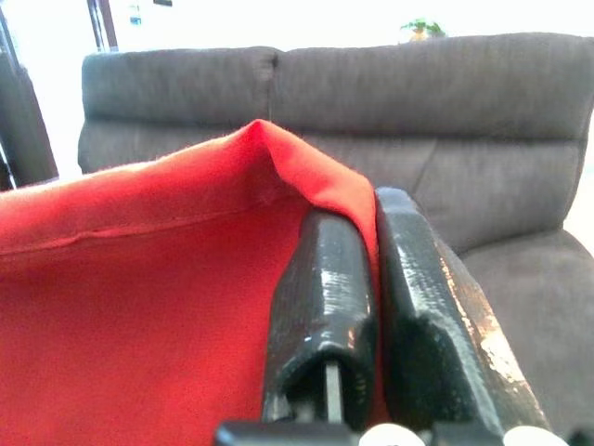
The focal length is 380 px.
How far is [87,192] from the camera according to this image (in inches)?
3.60

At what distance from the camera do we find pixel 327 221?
0.223 feet

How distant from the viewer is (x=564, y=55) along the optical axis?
27.17 inches

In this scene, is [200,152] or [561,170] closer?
[200,152]

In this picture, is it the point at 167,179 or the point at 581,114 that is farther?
the point at 581,114

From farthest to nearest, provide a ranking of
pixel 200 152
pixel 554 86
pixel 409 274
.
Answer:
1. pixel 554 86
2. pixel 200 152
3. pixel 409 274

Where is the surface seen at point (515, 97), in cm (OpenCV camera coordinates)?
(42.4, -23.6, 72.0)

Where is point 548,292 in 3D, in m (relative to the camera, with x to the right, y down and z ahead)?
(0.390, 0.115, 0.576)

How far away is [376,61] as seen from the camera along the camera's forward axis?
0.801m

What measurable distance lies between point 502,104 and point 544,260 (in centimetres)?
31.1

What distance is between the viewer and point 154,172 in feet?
0.290

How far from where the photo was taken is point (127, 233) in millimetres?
97

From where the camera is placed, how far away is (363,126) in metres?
0.849

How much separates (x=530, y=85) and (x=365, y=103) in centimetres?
31.8

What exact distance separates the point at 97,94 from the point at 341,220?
121.7cm

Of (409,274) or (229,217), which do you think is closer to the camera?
(409,274)

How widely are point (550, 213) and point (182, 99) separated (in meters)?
0.897

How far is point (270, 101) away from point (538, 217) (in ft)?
2.128

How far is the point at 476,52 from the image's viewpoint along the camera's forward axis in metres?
0.729

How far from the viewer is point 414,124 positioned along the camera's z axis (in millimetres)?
809

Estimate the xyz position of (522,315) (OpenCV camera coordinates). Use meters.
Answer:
(0.330, 0.142, 0.541)

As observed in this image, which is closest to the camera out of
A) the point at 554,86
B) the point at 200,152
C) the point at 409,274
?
the point at 409,274

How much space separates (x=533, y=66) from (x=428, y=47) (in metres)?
0.199
